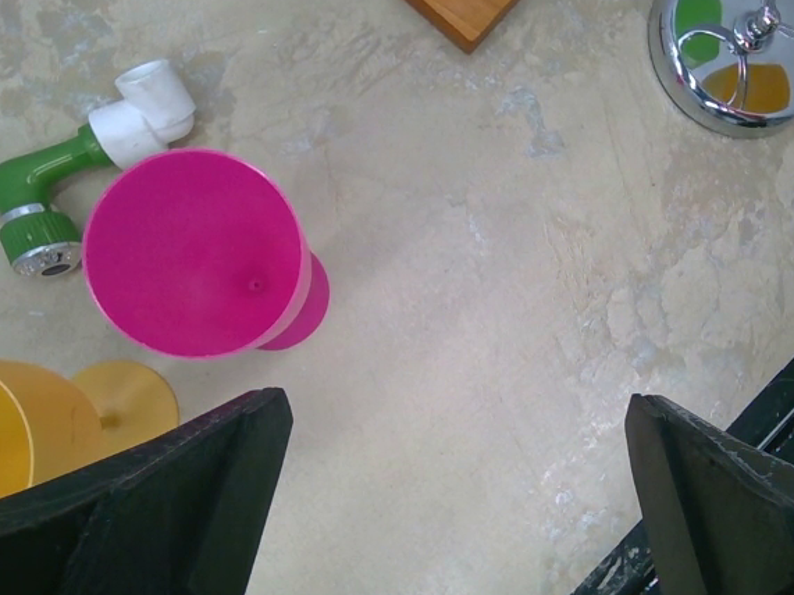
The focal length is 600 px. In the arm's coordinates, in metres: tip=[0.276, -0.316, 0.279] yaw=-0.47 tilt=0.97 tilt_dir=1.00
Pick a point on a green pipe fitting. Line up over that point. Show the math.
Green pipe fitting: at (9, 191)
Spot straight below the gripper: (418, 388)
Offset right in the picture: about -0.243 m
Offset up in the picture: about 0.114 m
Picture right, in the arm's axes = (cos(yaw), sin(yaw)) = (cos(-0.47), sin(-0.47)) = (0.892, -0.453)
Picture up, in the arm's axes = (-sin(yaw), cos(yaw)) = (0.453, 0.892)
Move = offset right * picture right + offset up * picture up = -0.243 * (0.892, -0.453) + 0.114 * (0.453, 0.892) = (-0.165, 0.212) m
Target = tip + move = (0.276, -0.316) + (-0.165, 0.212) = (0.111, -0.104) m
Distance to move = sqrt((-0.165)^2 + 0.212^2) = 0.269 m
Lined up to begin with (within 0.02 m)? 0.269 >= 0.02, so no
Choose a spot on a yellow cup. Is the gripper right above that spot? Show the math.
Yellow cup: at (0, 426)
Spot straight below the gripper: (418, 388)
Offset right in the picture: about -0.207 m
Offset up in the picture: about -0.018 m
Picture right, in the arm's axes = (cos(yaw), sin(yaw)) = (cos(-0.47), sin(-0.47)) = (0.892, -0.453)
Picture up, in the arm's axes = (-sin(yaw), cos(yaw)) = (0.453, 0.892)
Move = offset right * picture right + offset up * picture up = -0.207 * (0.892, -0.453) + (-0.018) * (0.453, 0.892) = (-0.193, 0.078) m
Target = tip + move = (0.276, -0.316) + (-0.193, 0.078) = (0.083, -0.238) m
Distance to move = sqrt((-0.193)^2 + 0.078^2) = 0.208 m
Lined up (within 0.02 m)? 0.208 >= 0.02, so no
